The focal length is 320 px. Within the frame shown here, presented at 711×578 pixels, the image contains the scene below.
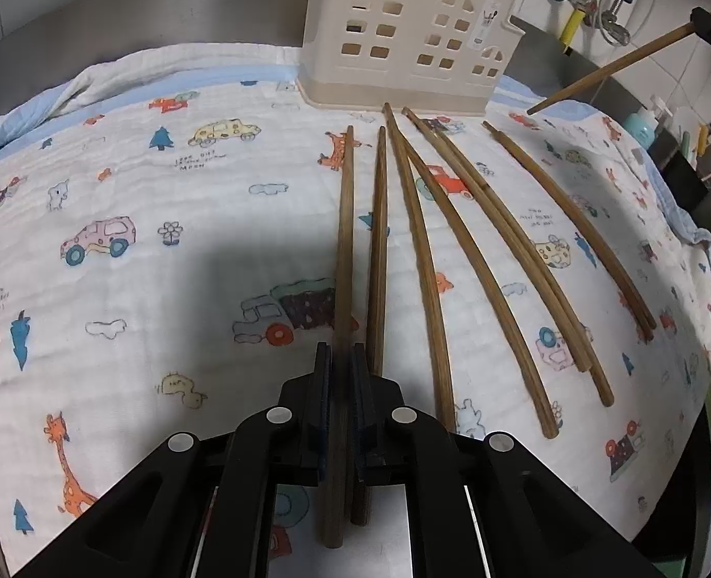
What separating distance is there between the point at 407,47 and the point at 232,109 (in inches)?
5.59

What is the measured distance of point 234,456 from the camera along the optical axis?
0.204 feet

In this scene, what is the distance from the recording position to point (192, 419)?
10.4 cm

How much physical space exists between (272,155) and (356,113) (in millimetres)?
87

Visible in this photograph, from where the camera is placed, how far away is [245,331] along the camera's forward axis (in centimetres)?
12.7

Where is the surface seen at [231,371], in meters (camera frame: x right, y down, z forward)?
(-0.049, 0.034, 0.117)

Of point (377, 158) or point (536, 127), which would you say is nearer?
point (377, 158)

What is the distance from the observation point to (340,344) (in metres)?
0.133

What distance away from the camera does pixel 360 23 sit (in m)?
0.162

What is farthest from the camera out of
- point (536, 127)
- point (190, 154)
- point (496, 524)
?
point (536, 127)

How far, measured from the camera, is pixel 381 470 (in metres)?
0.068

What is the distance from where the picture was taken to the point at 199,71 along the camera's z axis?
0.214 metres

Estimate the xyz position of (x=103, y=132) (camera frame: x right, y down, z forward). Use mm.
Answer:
(-195, -120, 166)

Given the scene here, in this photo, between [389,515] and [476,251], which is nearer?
[389,515]

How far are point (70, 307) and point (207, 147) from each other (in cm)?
12.9

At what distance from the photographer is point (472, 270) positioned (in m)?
0.169

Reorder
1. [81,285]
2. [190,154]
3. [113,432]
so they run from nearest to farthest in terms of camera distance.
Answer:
[113,432], [81,285], [190,154]

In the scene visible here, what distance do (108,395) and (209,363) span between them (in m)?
0.050

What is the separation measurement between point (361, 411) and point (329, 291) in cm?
7.0

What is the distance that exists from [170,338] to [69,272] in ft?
0.250

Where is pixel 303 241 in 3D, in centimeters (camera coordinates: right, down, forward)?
(-2.5, -2.4, 15.4)

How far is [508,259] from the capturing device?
180mm

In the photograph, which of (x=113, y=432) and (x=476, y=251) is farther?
(x=476, y=251)
